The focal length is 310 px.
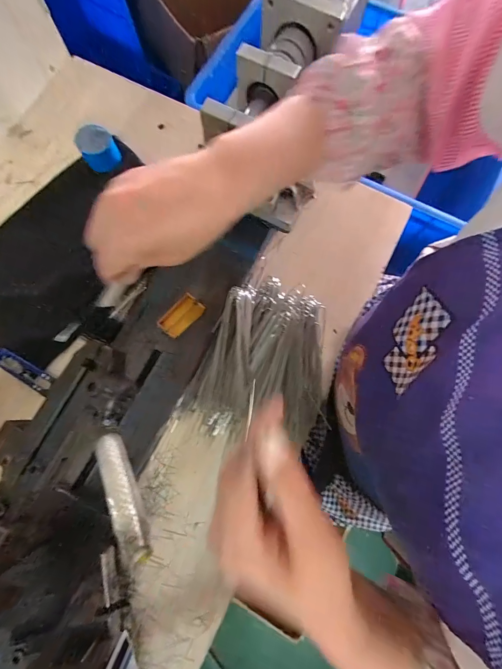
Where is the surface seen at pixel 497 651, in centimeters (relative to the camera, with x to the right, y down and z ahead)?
(12.0, 15.5, 15.0)

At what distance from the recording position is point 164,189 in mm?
202

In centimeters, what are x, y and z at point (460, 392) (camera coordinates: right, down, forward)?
(11.8, 3.3, 17.3)

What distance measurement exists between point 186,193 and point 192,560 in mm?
388

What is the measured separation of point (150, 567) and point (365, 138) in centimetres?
47.2

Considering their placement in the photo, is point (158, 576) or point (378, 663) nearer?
point (378, 663)

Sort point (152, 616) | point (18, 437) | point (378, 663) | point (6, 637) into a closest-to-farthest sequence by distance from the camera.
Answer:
1. point (378, 663)
2. point (18, 437)
3. point (6, 637)
4. point (152, 616)

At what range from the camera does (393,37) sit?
0.695 ft

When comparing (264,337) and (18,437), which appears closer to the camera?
(18,437)

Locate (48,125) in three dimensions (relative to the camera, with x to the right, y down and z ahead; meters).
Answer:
(-0.317, -0.327, 0.482)

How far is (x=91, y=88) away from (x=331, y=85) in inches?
18.59

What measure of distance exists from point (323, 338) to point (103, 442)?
293 mm

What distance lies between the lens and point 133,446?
0.371 m

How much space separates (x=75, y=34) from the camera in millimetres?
965

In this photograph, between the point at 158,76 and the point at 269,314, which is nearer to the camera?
the point at 269,314

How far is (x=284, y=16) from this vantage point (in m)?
0.301

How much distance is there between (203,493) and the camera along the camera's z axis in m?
0.375

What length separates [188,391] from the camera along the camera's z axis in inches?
14.76

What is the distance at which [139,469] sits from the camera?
373 millimetres

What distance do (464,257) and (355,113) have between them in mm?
124

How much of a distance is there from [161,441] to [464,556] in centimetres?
31.4

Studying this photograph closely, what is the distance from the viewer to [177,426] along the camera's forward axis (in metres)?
0.382

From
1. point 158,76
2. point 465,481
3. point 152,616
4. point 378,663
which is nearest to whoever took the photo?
point 465,481
